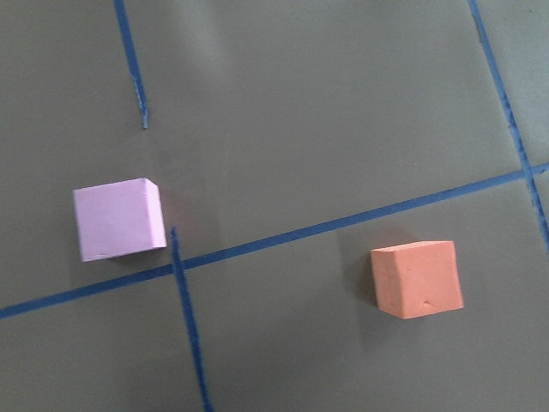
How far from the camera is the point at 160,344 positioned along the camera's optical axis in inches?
15.33

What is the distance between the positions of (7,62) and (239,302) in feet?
1.114

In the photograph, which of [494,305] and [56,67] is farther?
[494,305]

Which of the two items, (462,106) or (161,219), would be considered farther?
(462,106)

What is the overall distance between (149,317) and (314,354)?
0.169 metres

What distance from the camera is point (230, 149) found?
1.380 ft

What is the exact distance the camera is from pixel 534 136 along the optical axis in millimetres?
466

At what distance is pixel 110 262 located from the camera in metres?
0.392

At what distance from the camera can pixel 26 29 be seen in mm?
410

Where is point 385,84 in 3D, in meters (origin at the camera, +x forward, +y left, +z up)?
(0.449, -0.125, 0.139)

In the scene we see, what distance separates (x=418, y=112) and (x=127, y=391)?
1.382 feet

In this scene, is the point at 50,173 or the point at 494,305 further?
the point at 494,305

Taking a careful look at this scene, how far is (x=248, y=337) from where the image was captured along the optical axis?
15.76 inches

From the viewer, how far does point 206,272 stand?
1.319 ft

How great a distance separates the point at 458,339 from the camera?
0.427 metres

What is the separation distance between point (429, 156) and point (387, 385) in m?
0.250

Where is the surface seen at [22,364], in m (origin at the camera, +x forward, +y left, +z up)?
(0.372, 0.237, -0.146)

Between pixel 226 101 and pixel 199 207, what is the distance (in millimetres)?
117

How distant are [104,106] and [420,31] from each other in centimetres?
36.2

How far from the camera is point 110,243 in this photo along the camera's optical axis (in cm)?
34.0

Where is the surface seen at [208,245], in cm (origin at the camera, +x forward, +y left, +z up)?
(40.6, 6.8, -3.8)
